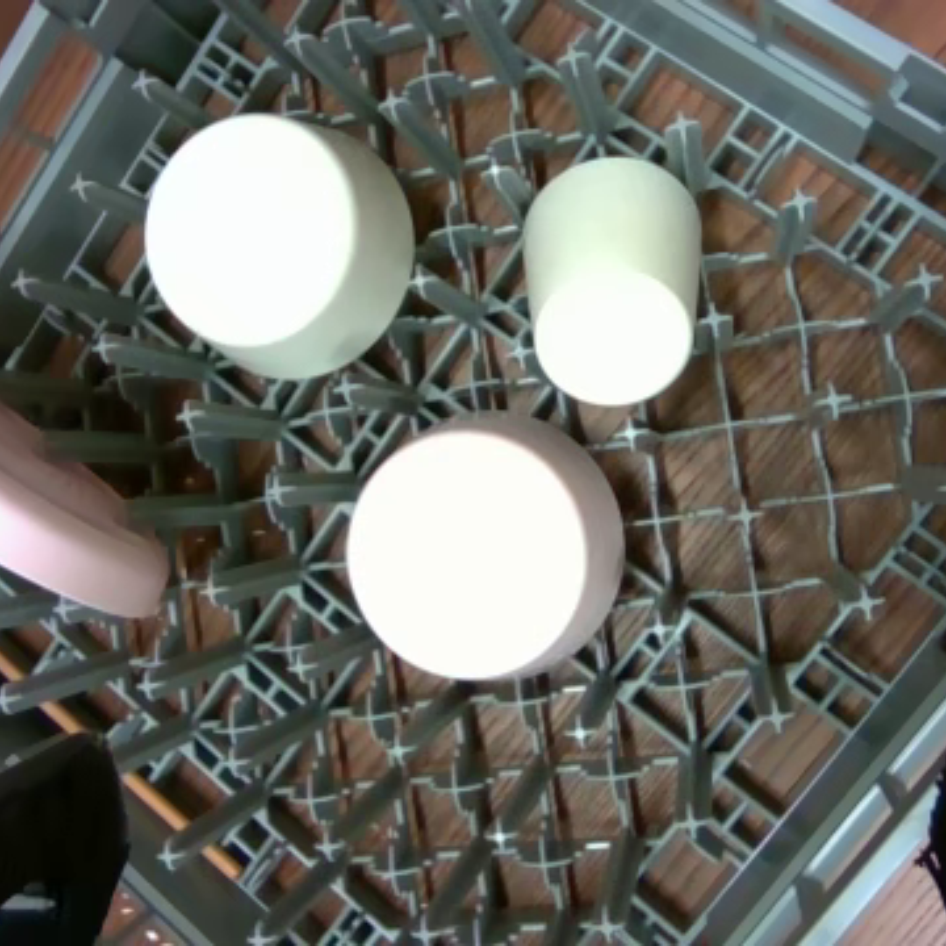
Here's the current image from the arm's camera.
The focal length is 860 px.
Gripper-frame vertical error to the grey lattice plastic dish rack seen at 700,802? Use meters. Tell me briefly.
Move 0.213 m down.
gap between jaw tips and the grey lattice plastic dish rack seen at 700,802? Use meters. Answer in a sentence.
Distance from the claw tips to the grey lattice plastic dish rack seen at 700,802 is estimated at 0.303 m.
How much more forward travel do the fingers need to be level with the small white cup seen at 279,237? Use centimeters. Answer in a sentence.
To be level with the small white cup seen at 279,237, the gripper must still advance 29.1 cm.
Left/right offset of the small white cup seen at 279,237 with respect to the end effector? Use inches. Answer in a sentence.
The side-to-side move that centers the gripper on the small white cup seen at 279,237 is 4.1 in to the left.
